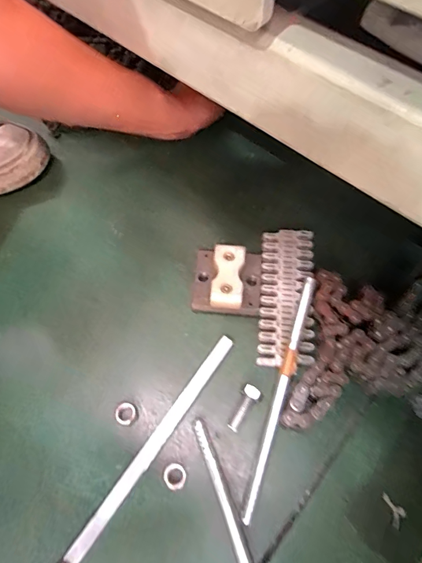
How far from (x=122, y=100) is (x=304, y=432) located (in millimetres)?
366

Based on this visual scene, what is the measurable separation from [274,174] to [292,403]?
0.28 m

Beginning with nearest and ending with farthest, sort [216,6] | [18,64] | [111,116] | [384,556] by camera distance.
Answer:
[216,6] < [384,556] < [18,64] < [111,116]

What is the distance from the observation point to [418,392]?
0.36 meters

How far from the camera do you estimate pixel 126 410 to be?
34.7cm

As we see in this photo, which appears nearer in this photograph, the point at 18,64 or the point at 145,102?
the point at 18,64

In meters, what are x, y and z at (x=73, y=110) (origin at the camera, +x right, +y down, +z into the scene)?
(-0.136, -0.168, 0.385)

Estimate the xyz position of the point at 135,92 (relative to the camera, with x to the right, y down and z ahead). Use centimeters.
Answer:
(-7.8, -19.6, 40.5)

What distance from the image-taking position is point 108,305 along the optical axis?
400mm

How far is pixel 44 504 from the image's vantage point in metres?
0.32

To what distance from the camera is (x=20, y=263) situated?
42.2 cm

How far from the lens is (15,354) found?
37.6 cm

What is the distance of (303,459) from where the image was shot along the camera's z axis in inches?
13.32

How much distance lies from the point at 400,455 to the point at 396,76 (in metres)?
0.30

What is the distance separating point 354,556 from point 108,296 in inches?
12.23

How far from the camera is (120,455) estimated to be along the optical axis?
1.097 ft

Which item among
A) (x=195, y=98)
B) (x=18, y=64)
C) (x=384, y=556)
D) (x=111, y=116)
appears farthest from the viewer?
(x=195, y=98)

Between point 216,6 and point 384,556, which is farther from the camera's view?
point 384,556

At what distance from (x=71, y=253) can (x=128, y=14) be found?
0.769 feet

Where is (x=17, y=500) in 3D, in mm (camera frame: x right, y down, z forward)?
(-162, 182, 326)

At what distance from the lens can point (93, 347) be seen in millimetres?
382

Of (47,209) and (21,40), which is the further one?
(47,209)

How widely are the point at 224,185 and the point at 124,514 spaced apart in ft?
1.16
